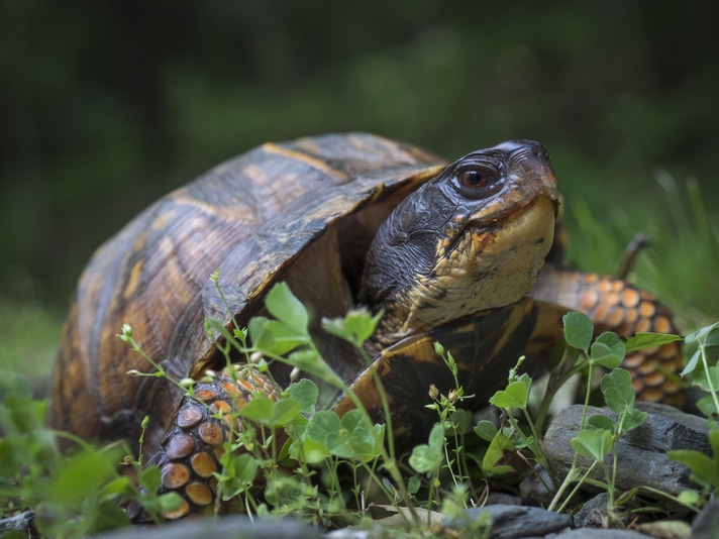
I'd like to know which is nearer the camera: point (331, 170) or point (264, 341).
point (264, 341)
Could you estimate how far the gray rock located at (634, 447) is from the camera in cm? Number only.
23.0
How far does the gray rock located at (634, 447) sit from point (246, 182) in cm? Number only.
14.7
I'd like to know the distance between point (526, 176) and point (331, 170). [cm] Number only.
7.8
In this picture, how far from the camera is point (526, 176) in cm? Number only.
25.0
